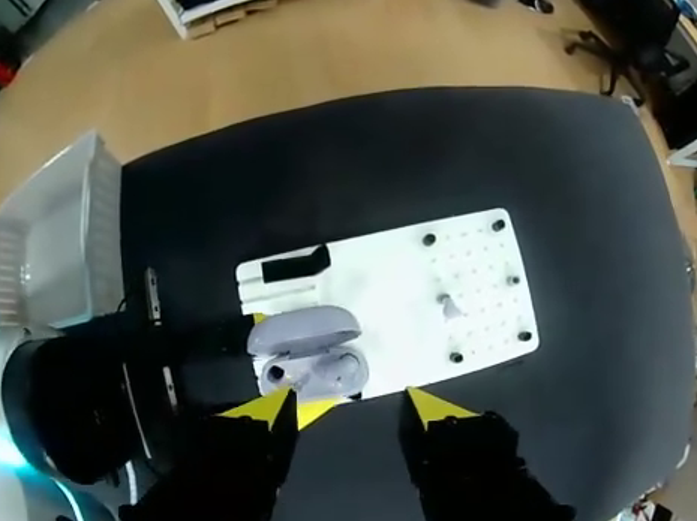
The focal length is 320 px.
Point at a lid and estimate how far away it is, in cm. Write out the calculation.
Position in the image: (308, 331)
Endpoints: (247, 341), (357, 323)
Size in pixels = √((357 - 247)² + (341 - 323)²) = 111 px
Physical size ≈ 4.7 cm
Depth = focal length × physical size / size in pixels = 320 × 4.7 / 111 = 13.5 cm
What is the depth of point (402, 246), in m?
0.313
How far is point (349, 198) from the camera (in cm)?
32.6
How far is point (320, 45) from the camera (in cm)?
118.4
